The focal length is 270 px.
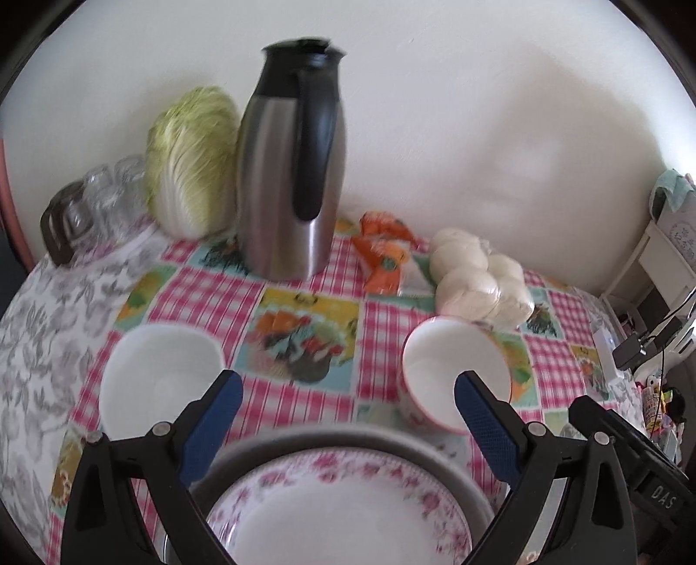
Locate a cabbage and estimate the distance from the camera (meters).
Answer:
(192,161), 0.234 meters

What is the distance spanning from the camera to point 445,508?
0.446 ft

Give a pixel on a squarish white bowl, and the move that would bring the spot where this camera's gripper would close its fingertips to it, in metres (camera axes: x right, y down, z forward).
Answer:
(159, 370), offset (-0.175, 0.032, 0.068)

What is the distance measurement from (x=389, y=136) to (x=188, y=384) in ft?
1.393

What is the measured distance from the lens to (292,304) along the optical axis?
30.1 centimetres

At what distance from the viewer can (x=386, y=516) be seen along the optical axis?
145 mm

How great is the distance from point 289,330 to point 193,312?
0.371ft

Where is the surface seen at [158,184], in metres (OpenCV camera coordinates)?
(-0.228, -0.139, 0.241)

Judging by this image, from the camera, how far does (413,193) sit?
0.426m

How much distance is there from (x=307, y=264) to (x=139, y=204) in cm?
30.5

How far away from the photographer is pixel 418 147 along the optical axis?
1.202 ft

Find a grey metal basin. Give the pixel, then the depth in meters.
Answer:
(331,439), 0.159 meters

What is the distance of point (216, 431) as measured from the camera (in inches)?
3.08

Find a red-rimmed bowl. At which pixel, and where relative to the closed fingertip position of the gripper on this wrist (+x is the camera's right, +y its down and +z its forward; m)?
[453,370], offset (0.112, 0.040, 0.128)

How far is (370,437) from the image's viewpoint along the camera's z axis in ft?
0.536

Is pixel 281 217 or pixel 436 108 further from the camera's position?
pixel 436 108

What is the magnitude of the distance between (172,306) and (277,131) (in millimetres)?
221

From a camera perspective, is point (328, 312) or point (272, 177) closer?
point (272, 177)

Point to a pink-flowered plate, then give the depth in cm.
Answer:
[344, 517], 14.3 cm

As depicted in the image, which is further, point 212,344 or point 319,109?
point 212,344

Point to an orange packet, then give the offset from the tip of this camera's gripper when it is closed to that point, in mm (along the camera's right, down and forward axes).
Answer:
[383,252], offset (45, -91, 190)

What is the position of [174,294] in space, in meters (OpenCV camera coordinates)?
(-0.208, -0.006, 0.274)

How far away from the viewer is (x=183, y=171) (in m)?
0.237
